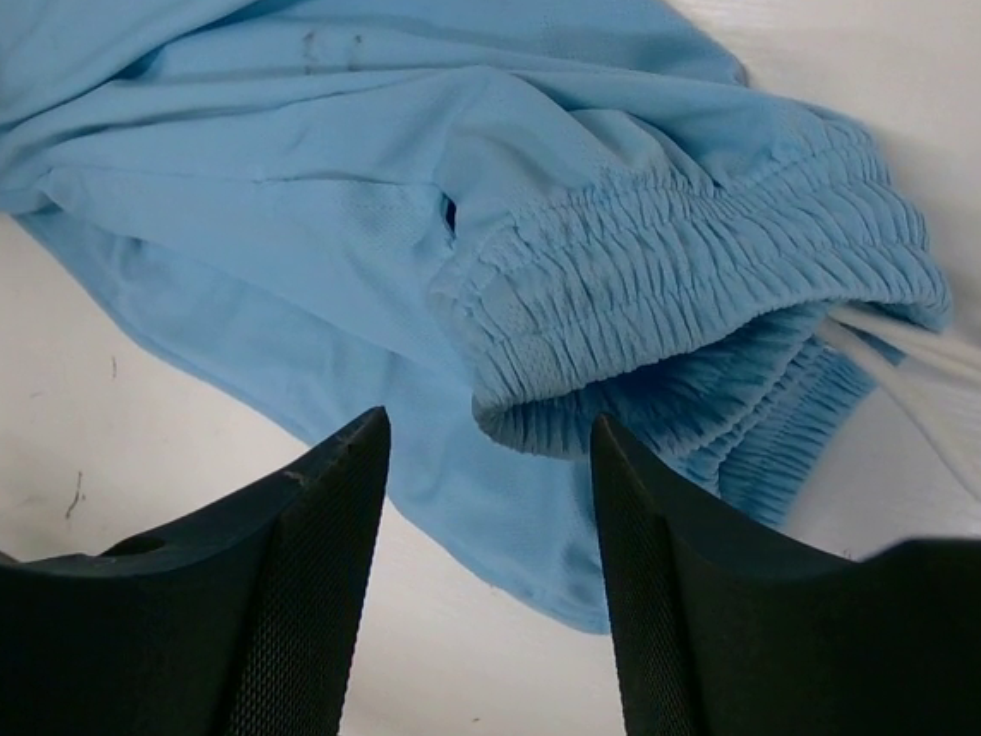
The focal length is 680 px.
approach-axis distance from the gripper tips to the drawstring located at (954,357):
4.9 cm
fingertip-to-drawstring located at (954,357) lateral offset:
14.3 cm to the right
